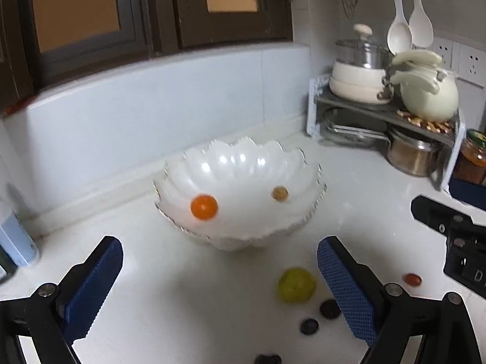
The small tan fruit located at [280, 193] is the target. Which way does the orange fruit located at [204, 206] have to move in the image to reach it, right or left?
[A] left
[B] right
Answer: B
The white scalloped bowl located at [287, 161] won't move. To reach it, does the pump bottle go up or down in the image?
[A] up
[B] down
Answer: A
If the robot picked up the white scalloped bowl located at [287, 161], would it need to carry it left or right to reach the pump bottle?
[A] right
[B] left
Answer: B
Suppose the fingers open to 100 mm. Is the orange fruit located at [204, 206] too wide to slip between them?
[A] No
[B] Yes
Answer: A
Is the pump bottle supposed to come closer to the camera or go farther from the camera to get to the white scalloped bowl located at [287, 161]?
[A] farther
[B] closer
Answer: A
